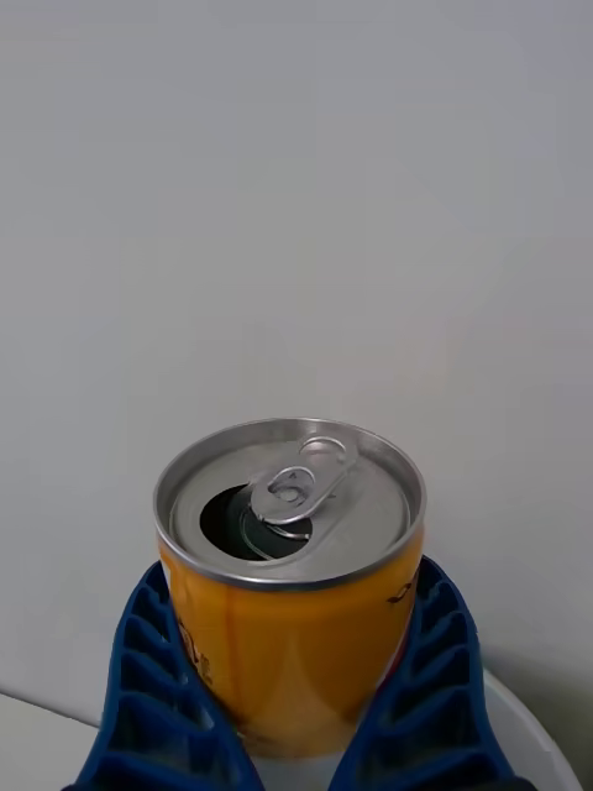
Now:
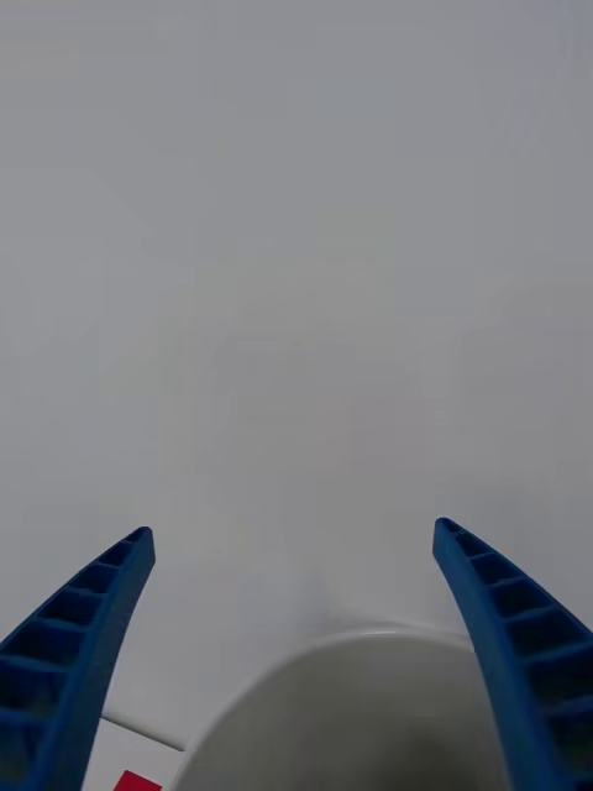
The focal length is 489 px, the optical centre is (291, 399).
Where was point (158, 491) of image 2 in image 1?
[125, 505]
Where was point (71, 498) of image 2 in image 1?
[44, 515]
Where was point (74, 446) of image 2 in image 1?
[44, 466]
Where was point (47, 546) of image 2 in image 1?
[26, 561]
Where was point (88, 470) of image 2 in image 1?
[59, 487]
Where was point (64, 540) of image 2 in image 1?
[42, 555]
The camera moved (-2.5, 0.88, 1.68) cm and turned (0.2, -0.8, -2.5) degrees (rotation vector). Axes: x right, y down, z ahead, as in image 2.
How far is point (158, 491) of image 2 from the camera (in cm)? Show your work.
Same point in image 1: (125, 505)
Lens distortion: small
With the camera's turn undone = (125, 505) rotated by (-0.2, 0.8, 2.5) degrees = (128, 499)
Disparity in x = 128 - 158 = -30 px
Pixels from centre = 128 - 291 = -163 px
Depth = (focal length * move right - pixels from centre * move ahead) / disparity = (489 * (-2.5) - (-163) * 1.68) / (-30) = (-1222.5 - (-273.84)) / (-30) = -948.66 / (-30) = 31.6 cm
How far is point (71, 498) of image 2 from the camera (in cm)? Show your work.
Same point in image 1: (44, 515)
Lens distortion: small
With the camera's turn undone = (44, 515) rotated by (-0.2, 0.8, 2.5) degrees = (48, 505)
Disparity in x = 48 - 71 = -23 px
Pixels from centre = 48 - 291 = -243 px
Depth = (focal length * move right - pixels from centre * move ahead) / disparity = (489 * (-2.5) - (-243) * 1.68) / (-23) = (-1222.5 - (-408.24)) / (-23) = -814.26 / (-23) = 35.4 cm
